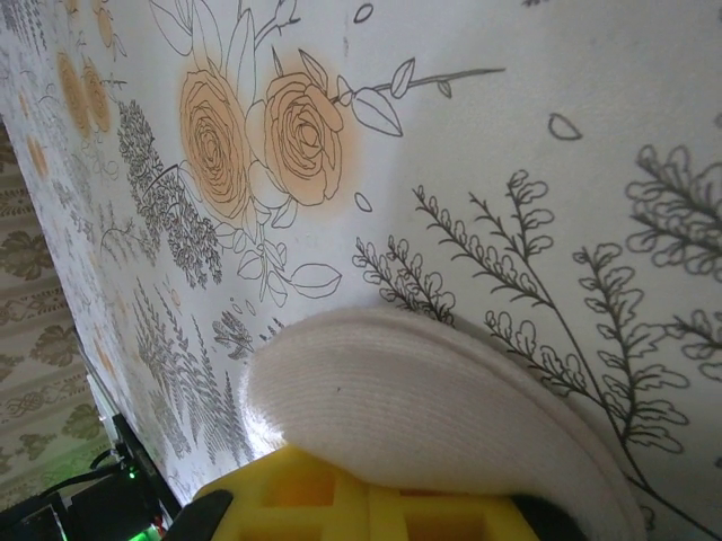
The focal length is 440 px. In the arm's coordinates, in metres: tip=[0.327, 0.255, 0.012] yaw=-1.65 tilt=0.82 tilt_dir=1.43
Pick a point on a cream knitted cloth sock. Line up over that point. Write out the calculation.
Cream knitted cloth sock: at (387, 393)
Spot straight below the gripper: (386, 425)
Error right in the picture ≈ 0.014 m
Error up in the picture ≈ 0.025 m
Picture right, in the arm's axes = (cos(yaw), sin(yaw)) = (cos(-1.65), sin(-1.65)) = (-0.079, -0.997)
Picture up, in the arm's axes = (-sin(yaw), cos(yaw)) = (0.997, -0.079)
Move = error right · picture right + error up · picture up = 0.014 · (-0.079, -0.997) + 0.025 · (0.997, -0.079) = (0.024, -0.016) m
New position = tip + move = (0.327, 0.255) + (0.024, -0.016) = (0.351, 0.239) m
Length of the move = √(0.024² + (-0.016)²) = 0.029 m
Lined up to begin with (within 0.02 m)? 0.029 ≥ 0.02, so no
